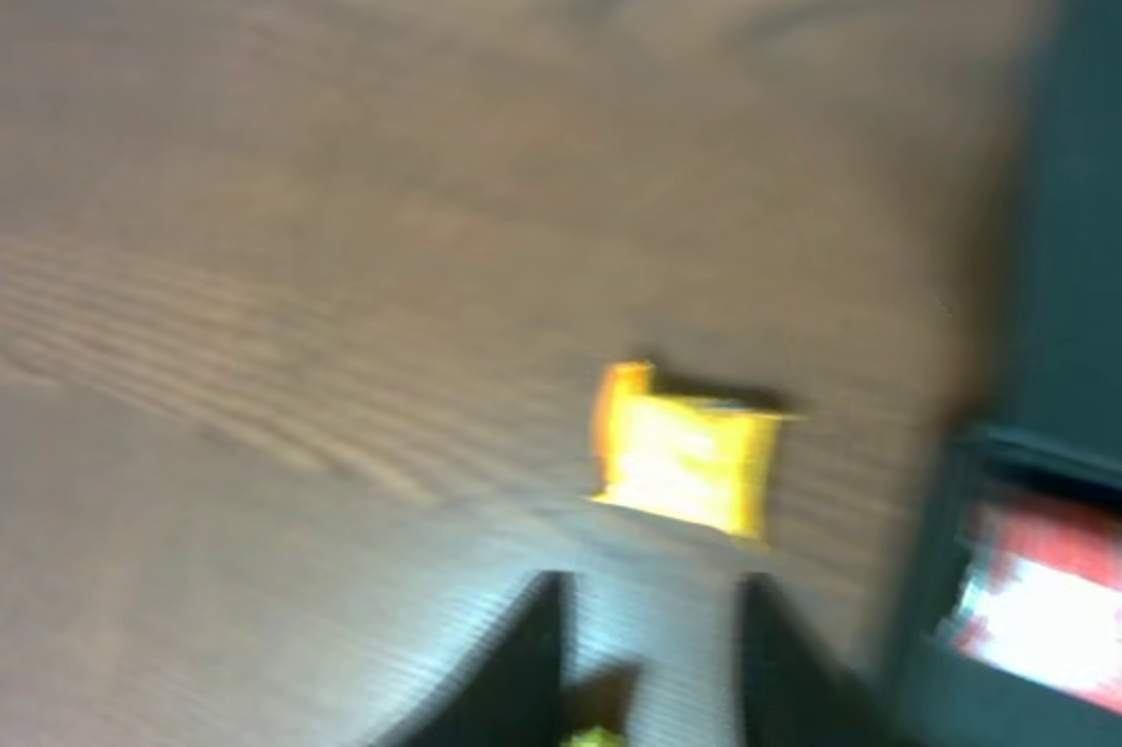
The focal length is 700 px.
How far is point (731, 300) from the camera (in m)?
0.32
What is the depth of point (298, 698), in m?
0.33
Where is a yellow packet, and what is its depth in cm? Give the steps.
Position in the image: (683, 446)
Opposite edges: (668, 514), (698, 400)
Span in pixels = √((698 − 668)² + (514 − 400)²) = 118 px
Physical span ≈ 5.0 cm
Depth = focal length × physical span / span in pixels = 700 × 5.0 / 118 = 29.7 cm
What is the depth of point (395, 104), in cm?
35.6
